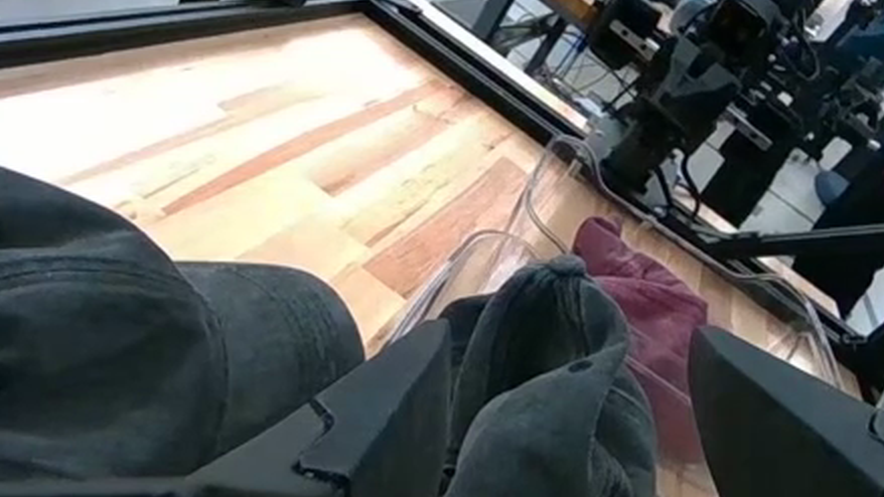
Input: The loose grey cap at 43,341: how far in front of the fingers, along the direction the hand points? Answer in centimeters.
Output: 11
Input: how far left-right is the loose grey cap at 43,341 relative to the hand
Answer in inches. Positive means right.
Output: -7
